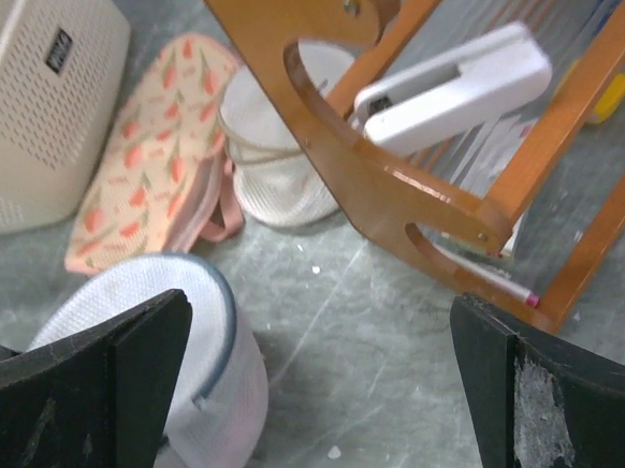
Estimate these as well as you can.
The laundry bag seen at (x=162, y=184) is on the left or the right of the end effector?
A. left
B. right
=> A
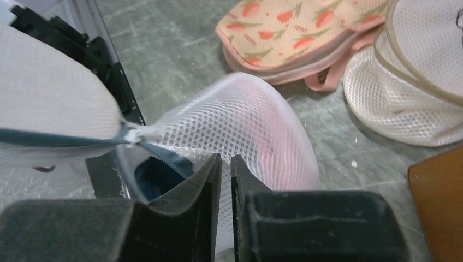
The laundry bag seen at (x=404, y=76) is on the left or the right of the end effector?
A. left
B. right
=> B
